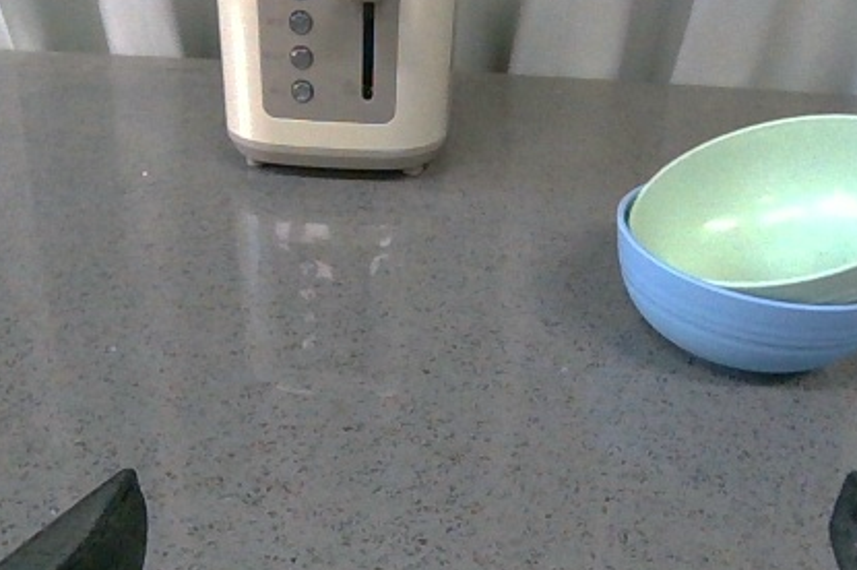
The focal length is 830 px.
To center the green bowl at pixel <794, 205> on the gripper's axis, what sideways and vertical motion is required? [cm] right by 19 centimetres, down by 9 centimetres
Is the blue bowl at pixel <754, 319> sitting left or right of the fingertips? right
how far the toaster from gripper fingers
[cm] 44 centimetres
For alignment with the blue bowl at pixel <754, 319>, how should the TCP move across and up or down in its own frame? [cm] right by 14 centimetres, down by 10 centimetres
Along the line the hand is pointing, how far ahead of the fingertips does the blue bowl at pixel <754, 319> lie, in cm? 22 centimetres
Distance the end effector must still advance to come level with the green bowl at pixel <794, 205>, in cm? 32 centimetres
